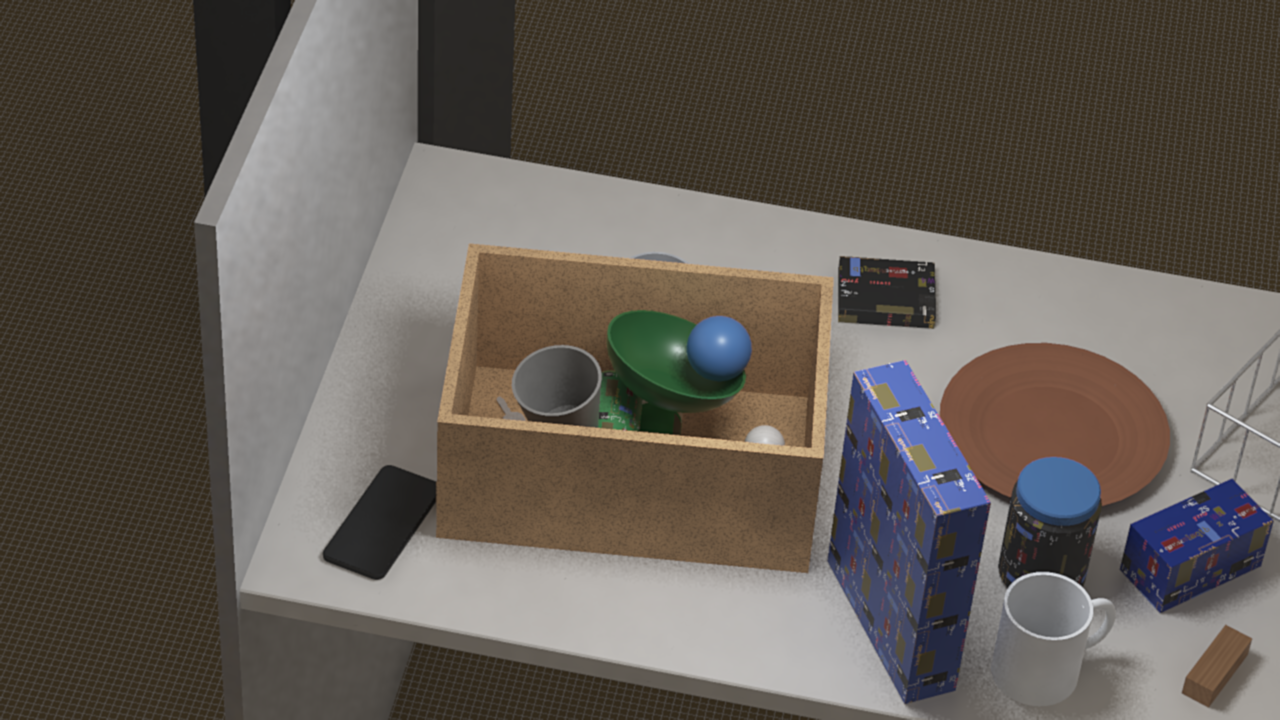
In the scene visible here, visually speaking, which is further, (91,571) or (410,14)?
(91,571)

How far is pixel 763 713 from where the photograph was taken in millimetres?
4287

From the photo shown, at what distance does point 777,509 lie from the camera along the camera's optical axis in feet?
10.532

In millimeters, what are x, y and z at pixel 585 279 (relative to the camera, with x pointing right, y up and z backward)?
(-57, 84, -3352)

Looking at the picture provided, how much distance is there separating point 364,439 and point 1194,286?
95.3 centimetres

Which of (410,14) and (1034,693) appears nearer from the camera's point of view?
(1034,693)

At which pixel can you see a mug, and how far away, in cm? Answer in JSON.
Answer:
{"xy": [1045, 637], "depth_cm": 309.6}

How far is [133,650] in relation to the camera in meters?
4.309

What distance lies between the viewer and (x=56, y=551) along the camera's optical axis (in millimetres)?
4426

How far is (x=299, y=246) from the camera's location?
10.528 feet

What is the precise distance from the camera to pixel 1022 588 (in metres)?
3.159

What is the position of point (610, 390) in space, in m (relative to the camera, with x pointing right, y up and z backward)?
(-0.030, -0.031, -3.290)

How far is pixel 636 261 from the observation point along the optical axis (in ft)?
10.957

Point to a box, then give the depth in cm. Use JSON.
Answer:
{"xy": [1196, 545], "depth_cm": 323.1}

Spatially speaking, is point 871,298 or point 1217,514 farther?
point 871,298

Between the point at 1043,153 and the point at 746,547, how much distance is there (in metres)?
2.016

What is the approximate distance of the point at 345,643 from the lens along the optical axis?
151.34 inches

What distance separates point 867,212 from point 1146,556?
1.821 m

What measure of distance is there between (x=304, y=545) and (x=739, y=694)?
1.539 feet
